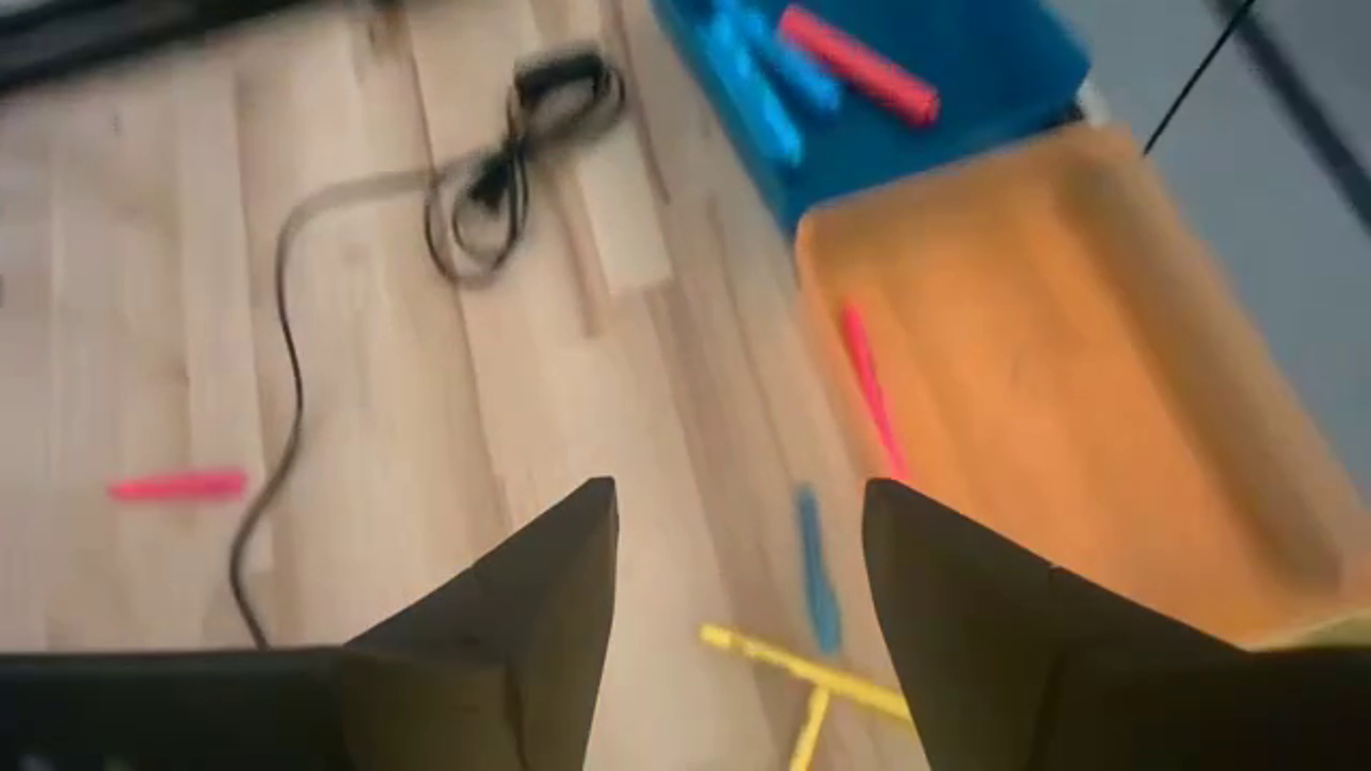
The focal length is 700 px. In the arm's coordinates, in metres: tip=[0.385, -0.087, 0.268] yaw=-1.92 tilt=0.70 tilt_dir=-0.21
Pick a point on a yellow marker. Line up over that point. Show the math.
Yellow marker: pixel (836, 682)
Going straight down, the gripper lands at: (753, 592)
Error right in the image ≈ 0.041 m
Error up in the image ≈ -0.045 m
Image right, in the arm's axes = (cos(yaw), sin(yaw)) = (cos(-1.92), sin(-1.92)) = (-0.342, -0.940)
Image up, in the arm's axes = (-sin(yaw), cos(yaw)) = (0.940, -0.342)
Move = error right × image right + error up × image up = 0.041 × (-0.342, -0.940) + (-0.045) × (0.940, -0.342) = (-0.056, -0.023) m
New position = tip + move = (0.385, -0.087) + (-0.056, -0.023) = (0.329, -0.110) m
Length of the move = √((-0.056)² + (-0.023)²) = 0.061 m
Lined up already (within 0.02 m)? 0.061 ≥ 0.02, so no
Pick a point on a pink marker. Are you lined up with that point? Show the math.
Pink marker: pixel (221, 482)
Going straight down, the gripper lands at: (753, 592)
Error right in the image ≈ -0.319 m
Error up in the image ≈ 0.061 m
Image right, in the arm's axes = (cos(yaw), sin(yaw)) = (cos(-1.92), sin(-1.92)) = (-0.342, -0.940)
Image up, in the arm's axes = (-sin(yaw), cos(yaw)) = (0.940, -0.342)
Move = error right × image right + error up × image up = -0.319 × (-0.342, -0.940) + 0.061 × (0.940, -0.342) = (0.166, 0.279) m
New position = tip + move = (0.385, -0.087) + (0.166, 0.279) = (0.551, 0.192) m
Length of the move = √(0.166² + 0.279²) = 0.325 m
Lined up (within 0.02 m)? 0.325 ≥ 0.02, so no
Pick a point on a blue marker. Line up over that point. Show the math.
Blue marker: pixel (810, 82)
Going straight down, the gripper lands at: (753, 592)
Error right in the image ≈ 0.046 m
Error up in the image ≈ 0.317 m
Image right, in the arm's axes = (cos(yaw), sin(yaw)) = (cos(-1.92), sin(-1.92)) = (-0.342, -0.940)
Image up, in the arm's axes = (-sin(yaw), cos(yaw)) = (0.940, -0.342)
Move = error right × image right + error up × image up = 0.046 × (-0.342, -0.940) + 0.317 × (0.940, -0.342) = (0.282, -0.152) m
New position = tip + move = (0.385, -0.087) + (0.282, -0.152) = (0.667, -0.239) m
Length of the move = √(0.282² + (-0.152)²) = 0.320 m
Lined up already (within 0.02 m)? 0.320 ≥ 0.02, so no
